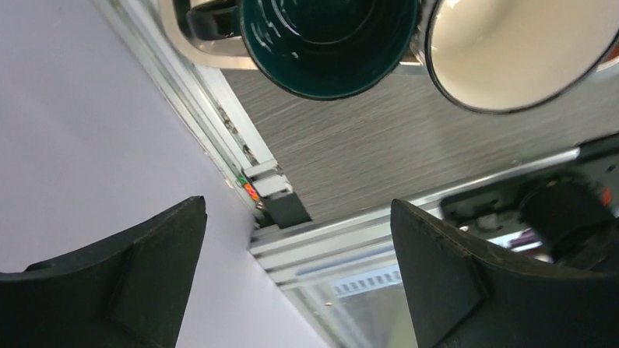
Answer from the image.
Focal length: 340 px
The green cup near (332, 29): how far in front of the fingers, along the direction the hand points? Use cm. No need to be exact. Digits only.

15

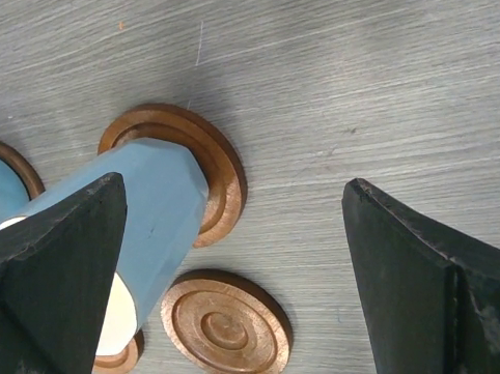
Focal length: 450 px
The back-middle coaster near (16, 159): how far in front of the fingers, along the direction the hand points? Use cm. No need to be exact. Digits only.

13

